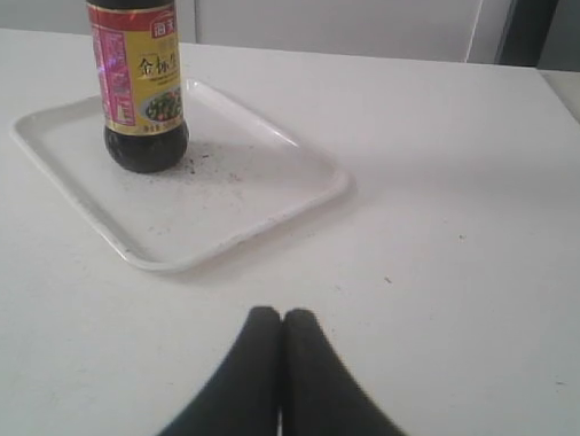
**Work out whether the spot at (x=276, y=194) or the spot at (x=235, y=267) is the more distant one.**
the spot at (x=276, y=194)

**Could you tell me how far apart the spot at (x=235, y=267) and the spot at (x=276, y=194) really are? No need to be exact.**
89 millimeters

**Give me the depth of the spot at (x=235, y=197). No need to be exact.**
434 millimeters

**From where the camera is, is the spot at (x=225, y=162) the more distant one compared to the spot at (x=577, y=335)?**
yes

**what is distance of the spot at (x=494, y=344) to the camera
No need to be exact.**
334 millimeters

